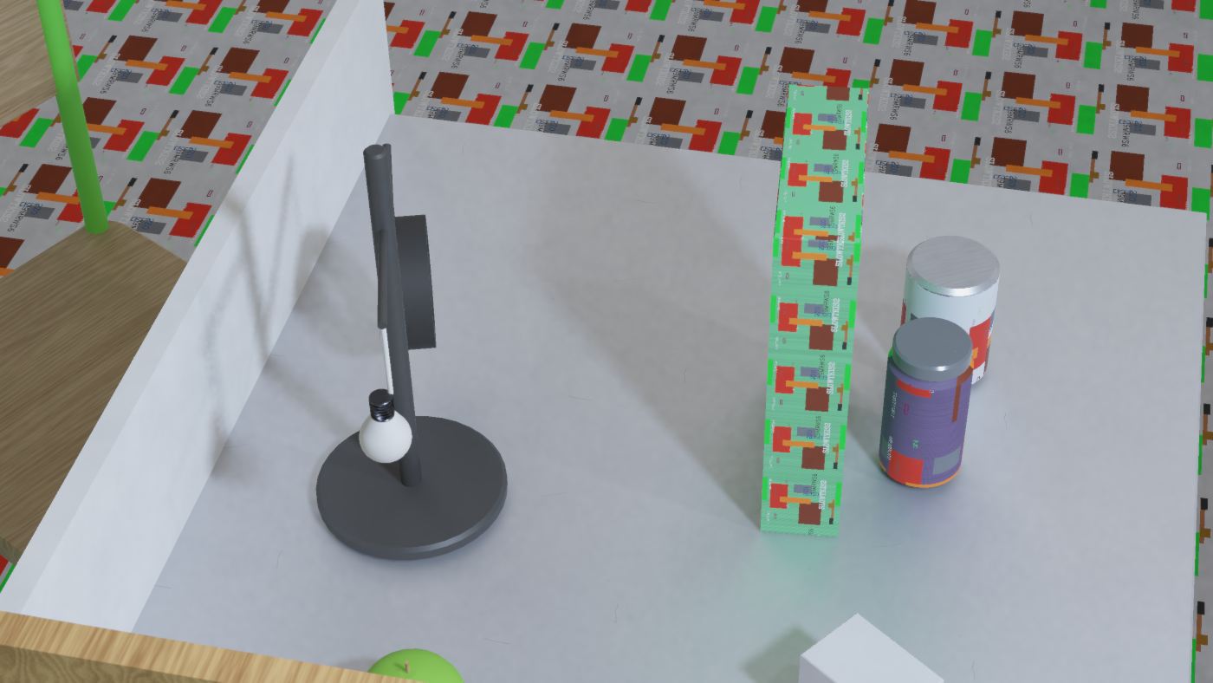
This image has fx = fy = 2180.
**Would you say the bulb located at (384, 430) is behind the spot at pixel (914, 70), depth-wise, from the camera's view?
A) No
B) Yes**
A

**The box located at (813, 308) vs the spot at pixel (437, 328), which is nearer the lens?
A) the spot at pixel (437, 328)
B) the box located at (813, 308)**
B

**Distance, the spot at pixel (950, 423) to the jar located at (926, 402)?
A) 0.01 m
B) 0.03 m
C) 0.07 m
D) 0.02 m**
B

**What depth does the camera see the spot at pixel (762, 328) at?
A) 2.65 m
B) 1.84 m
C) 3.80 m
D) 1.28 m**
B

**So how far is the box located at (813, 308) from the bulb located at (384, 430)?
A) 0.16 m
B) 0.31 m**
B

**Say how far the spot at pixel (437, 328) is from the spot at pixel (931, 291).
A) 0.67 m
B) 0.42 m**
B

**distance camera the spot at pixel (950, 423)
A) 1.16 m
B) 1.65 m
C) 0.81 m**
B

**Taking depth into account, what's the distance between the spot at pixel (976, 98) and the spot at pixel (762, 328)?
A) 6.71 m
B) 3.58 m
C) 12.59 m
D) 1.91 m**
D

